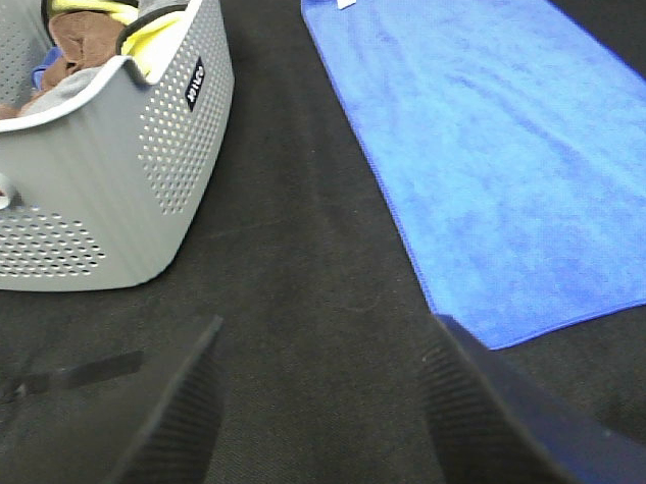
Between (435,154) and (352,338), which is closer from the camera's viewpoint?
(352,338)

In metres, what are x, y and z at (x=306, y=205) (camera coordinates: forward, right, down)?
(0.489, -0.016, -0.036)

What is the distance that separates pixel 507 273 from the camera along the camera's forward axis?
0.425 metres

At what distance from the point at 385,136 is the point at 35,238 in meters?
0.345

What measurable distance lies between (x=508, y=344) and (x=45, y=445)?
366mm

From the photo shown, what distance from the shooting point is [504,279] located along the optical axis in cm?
42.1

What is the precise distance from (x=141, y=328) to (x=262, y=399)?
12.2 centimetres

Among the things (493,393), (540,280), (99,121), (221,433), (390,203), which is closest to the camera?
(493,393)

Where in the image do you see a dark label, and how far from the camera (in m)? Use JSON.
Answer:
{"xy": [194, 84], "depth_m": 0.449}

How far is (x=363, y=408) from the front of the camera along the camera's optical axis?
0.364 meters

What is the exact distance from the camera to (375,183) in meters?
0.500

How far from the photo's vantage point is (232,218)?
485mm

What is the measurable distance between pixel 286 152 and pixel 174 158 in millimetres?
147

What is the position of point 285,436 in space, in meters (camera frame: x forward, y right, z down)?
(0.356, -0.026, 0.134)

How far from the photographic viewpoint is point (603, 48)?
24.08 inches

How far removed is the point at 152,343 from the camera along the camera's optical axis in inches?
16.03

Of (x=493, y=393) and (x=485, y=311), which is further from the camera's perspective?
(x=485, y=311)

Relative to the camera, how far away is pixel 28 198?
1.098ft
